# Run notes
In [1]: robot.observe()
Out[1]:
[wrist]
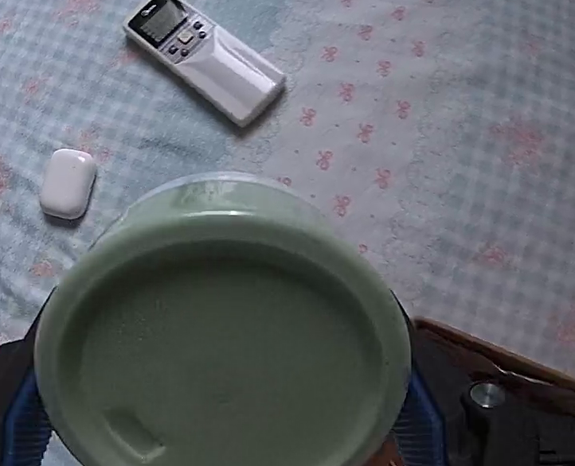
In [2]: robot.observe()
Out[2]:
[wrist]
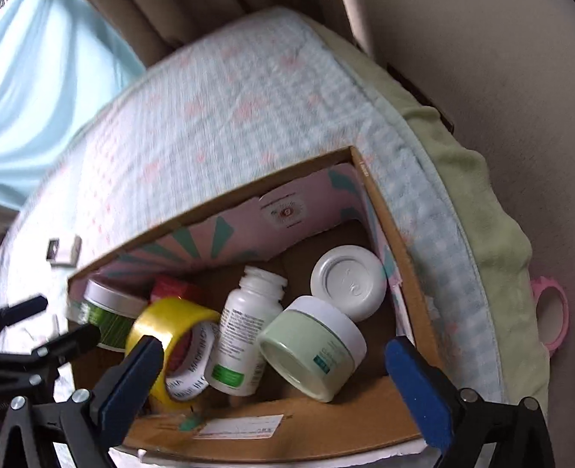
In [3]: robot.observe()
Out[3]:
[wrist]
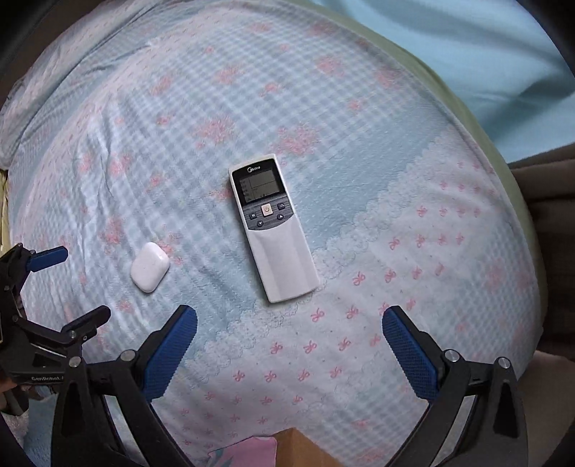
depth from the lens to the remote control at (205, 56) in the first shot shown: 38.5 centimeters
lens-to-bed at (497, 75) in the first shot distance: 38.5 centimeters
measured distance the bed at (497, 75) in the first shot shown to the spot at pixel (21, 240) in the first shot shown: 44.2 centimeters
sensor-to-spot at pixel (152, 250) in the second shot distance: 20.2 centimeters
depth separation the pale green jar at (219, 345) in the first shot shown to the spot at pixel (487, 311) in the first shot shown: 27.6 centimeters
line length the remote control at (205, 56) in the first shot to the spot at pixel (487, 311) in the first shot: 30.9 centimeters
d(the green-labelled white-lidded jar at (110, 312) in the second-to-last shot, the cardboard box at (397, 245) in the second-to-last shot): 24.4 centimeters
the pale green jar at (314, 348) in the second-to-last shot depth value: 14.7 centimeters
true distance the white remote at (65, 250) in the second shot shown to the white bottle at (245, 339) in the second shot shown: 44.1 centimeters
